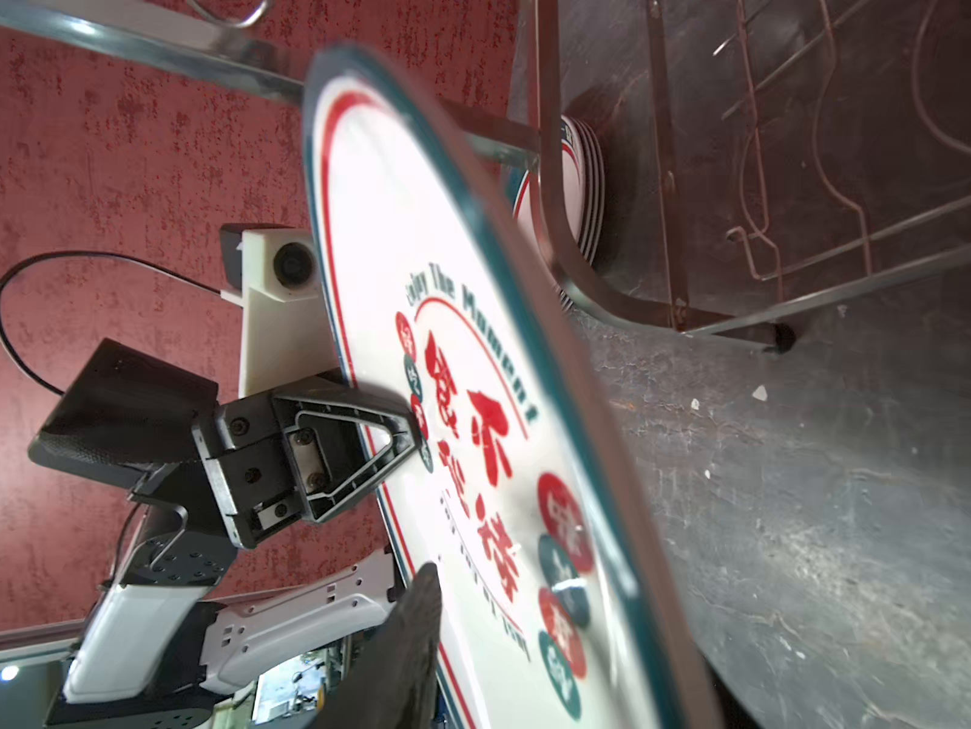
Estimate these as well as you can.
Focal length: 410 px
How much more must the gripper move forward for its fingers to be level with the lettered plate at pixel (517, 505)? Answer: 0.009 meters
